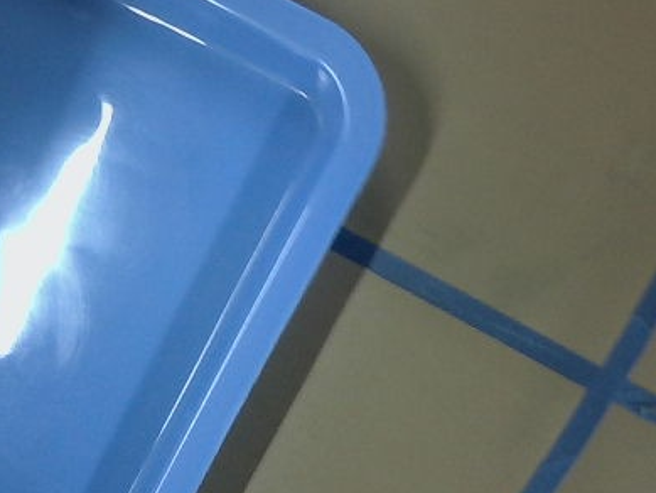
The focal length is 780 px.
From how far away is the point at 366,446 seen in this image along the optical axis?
0.304 metres

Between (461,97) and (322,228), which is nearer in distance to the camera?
(322,228)

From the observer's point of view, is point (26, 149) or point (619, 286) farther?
point (26, 149)

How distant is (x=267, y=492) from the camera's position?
0.310m

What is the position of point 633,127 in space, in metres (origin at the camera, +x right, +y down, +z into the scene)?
(0.109, -0.043, 0.284)

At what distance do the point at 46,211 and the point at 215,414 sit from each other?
4.26 inches

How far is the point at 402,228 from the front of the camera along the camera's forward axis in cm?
29.7

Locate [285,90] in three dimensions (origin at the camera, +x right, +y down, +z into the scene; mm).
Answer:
(-16, -59, 296)

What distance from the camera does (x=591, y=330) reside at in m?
0.291

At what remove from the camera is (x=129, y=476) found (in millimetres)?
315

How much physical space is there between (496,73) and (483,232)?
0.191 feet

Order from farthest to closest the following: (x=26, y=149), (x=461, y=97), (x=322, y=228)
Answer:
1. (x=26, y=149)
2. (x=461, y=97)
3. (x=322, y=228)

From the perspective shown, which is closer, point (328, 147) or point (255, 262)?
point (328, 147)

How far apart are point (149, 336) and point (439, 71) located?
0.152m

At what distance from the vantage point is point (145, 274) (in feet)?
1.013

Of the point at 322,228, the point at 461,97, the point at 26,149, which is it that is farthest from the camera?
the point at 26,149

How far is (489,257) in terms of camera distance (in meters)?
0.293

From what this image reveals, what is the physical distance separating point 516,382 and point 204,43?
0.174 meters

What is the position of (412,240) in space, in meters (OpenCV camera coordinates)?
(0.032, -0.002, 0.296)

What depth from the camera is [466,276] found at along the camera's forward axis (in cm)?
29.5

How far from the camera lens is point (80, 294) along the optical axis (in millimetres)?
313

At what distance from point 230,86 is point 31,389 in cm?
14.7
